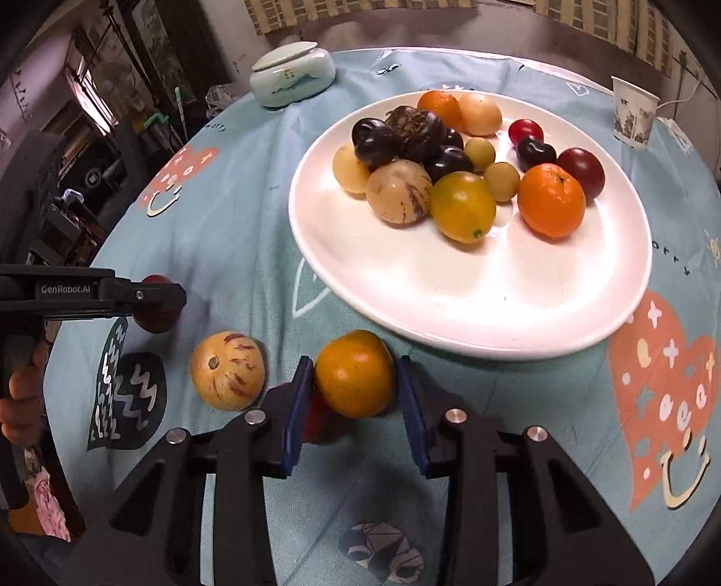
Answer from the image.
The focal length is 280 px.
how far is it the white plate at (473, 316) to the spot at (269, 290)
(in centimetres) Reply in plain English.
The direct distance between the white plate at (473, 316) and the spot at (269, 290) works out to 12.2 centimetres.
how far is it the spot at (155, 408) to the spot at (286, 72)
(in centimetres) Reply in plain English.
The direct distance between the spot at (155, 408) and the spot at (286, 72) works out to 41.2 centimetres.
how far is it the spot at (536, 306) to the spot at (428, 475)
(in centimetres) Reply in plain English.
The direct distance between the spot at (536, 306) and the spot at (428, 475) works out to 10.5 centimetres.
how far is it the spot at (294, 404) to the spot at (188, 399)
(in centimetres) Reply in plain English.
The direct distance between the spot at (294, 404) and the spot at (188, 399) works out to 11.5 centimetres.
